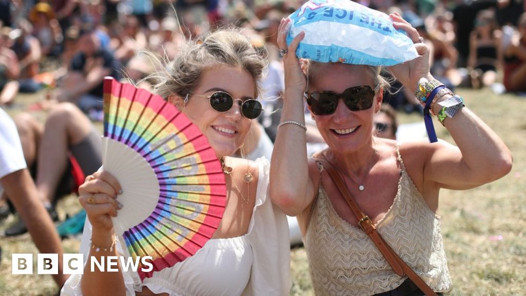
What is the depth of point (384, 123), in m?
4.863
